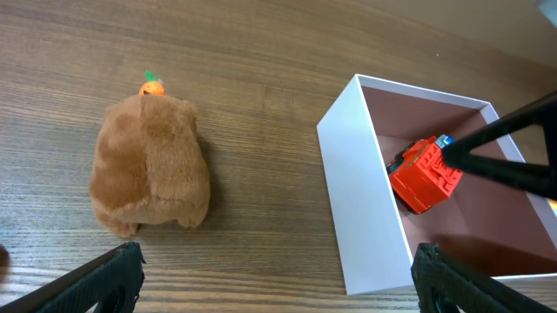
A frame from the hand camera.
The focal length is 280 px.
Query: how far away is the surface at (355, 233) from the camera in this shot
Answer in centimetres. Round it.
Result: 25
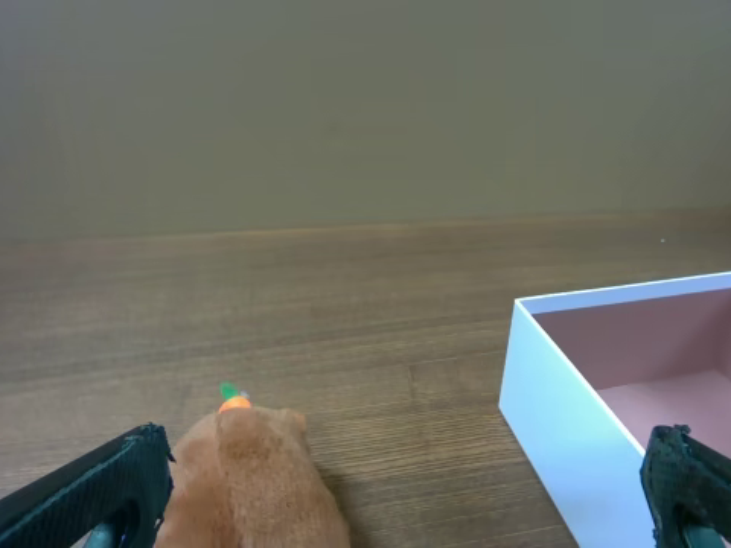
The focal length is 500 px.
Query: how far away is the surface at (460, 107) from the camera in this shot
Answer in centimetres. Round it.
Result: 56
